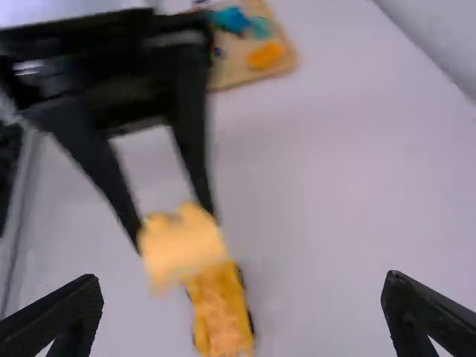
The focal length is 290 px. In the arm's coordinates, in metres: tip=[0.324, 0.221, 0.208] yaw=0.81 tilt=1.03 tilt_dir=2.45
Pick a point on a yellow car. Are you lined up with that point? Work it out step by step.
Yellow car: pixel (224, 330)
Going straight down, the gripper lands at: (270, 342)
Error right in the image ~ -0.042 m
Error up in the image ~ 0.009 m
Image right, in the arm's axes = (cos(yaw), sin(yaw)) = (cos(0.81), sin(0.81)) = (0.689, 0.724)
Image up, in the arm's axes = (-sin(yaw), cos(yaw)) = (-0.724, 0.689)
Move = error right * image right + error up * image up = -0.042 * (0.689, 0.724) + 0.009 * (-0.724, 0.689) = (-0.035, -0.024) m
New position = tip + move = (0.324, 0.221) + (-0.035, -0.024) = (0.289, 0.197) m
Distance to move = sqrt((-0.035)**2 + (-0.024)**2) = 0.042 m
Lined up (within 0.02 m)? 0.042 >= 0.02, so no
